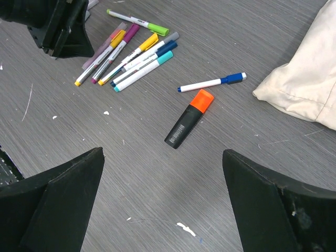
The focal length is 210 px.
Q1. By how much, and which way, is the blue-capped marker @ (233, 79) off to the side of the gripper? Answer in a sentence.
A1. I need to move sideways to line up with the blue-capped marker @ (233, 79), and the move is 4.5 inches to the right.

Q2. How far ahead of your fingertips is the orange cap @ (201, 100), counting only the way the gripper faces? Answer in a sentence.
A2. The approach-axis offset between the TCP and the orange cap @ (201, 100) is 6.5 inches.

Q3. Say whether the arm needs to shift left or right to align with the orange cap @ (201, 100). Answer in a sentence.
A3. To center on the orange cap @ (201, 100), the arm must translate right.

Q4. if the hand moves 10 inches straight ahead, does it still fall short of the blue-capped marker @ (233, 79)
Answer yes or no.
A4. no

